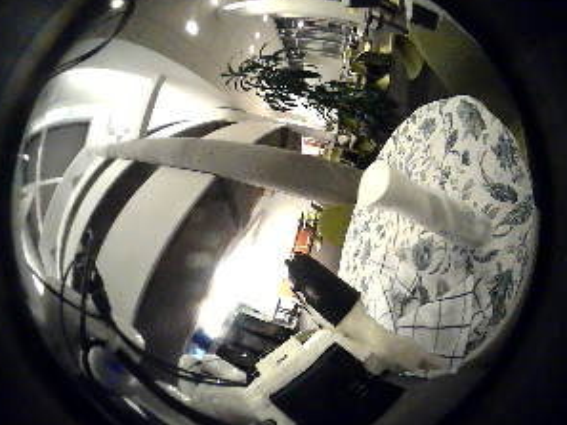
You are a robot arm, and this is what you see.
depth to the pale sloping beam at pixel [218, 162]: 1.96 m.
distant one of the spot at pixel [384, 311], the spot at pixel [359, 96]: The spot at pixel [359, 96].
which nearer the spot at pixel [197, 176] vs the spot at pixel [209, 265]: The spot at pixel [197, 176].
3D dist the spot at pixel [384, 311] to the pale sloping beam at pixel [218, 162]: 2.29 m.
